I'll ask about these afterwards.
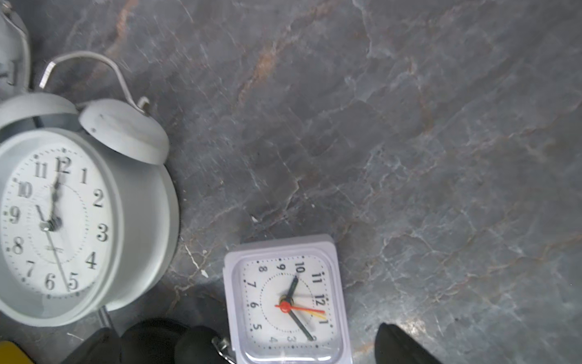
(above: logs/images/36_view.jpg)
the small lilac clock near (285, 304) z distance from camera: 142 millimeters
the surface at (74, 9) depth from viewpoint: 184 millimeters
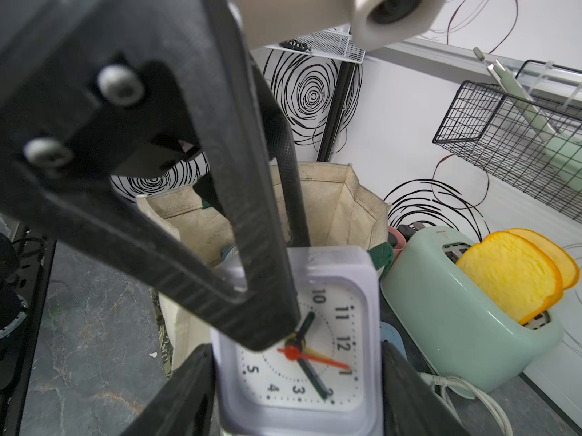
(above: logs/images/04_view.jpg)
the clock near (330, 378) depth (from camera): 80 millimeters
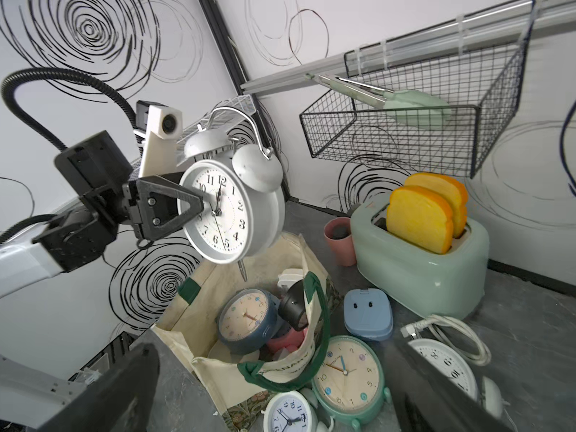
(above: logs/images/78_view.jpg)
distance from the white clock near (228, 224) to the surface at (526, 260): 595 millimeters
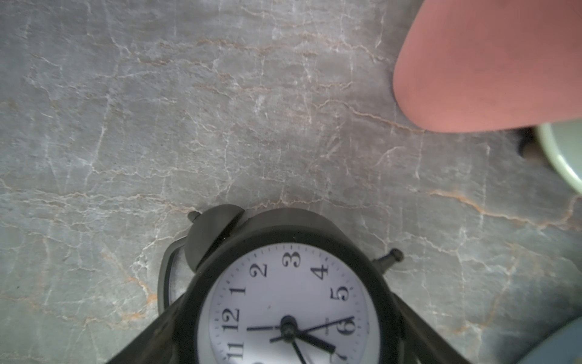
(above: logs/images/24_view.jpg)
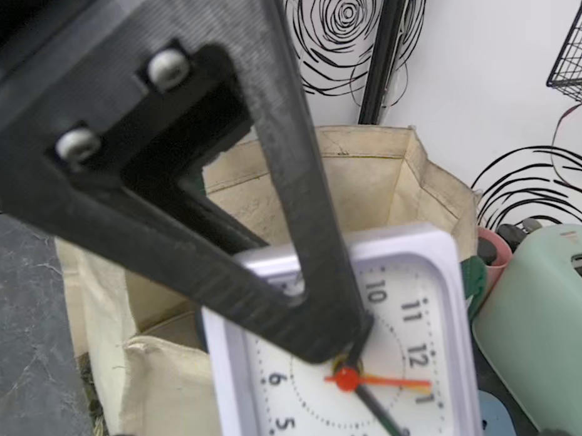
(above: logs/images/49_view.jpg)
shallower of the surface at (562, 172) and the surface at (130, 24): The surface at (130, 24)
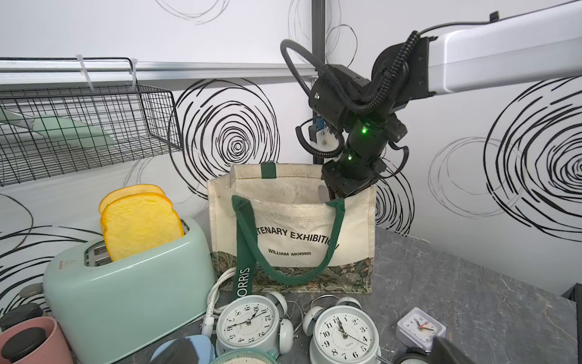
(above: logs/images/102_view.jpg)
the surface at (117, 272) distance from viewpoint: 390 millimeters
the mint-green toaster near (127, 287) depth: 400 millimeters
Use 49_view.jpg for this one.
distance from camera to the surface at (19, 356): 451 millimeters
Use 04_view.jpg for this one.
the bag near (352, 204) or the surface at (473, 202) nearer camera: The bag near (352, 204)
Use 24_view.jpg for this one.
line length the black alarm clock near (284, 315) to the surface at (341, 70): 119 millimeters
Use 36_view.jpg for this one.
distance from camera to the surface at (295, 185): 171 millimeters
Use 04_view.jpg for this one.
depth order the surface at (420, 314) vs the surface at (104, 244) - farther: The surface at (420, 314)
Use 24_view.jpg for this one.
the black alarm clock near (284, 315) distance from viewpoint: 73 millimeters
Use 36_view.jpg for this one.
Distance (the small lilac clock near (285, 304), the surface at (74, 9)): 246 millimeters
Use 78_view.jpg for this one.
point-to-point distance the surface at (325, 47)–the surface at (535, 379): 661 millimeters
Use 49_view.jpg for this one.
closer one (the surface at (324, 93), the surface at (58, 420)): The surface at (58, 420)
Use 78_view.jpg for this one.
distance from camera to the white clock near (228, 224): 247 millimeters
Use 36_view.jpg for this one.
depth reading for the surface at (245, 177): 173 millimeters
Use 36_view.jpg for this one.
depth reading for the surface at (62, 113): 146 millimeters
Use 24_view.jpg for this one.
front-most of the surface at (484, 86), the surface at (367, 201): The surface at (484, 86)
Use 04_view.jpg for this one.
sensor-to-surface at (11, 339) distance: 330 millimeters
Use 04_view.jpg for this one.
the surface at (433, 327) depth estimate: 402 millimeters
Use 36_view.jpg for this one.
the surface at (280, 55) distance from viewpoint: 174 millimeters
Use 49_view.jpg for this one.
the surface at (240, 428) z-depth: 99 millimeters
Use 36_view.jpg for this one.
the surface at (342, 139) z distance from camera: 170 millimeters
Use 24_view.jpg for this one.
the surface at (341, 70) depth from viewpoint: 117 millimeters
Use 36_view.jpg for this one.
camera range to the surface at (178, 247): 173 millimeters
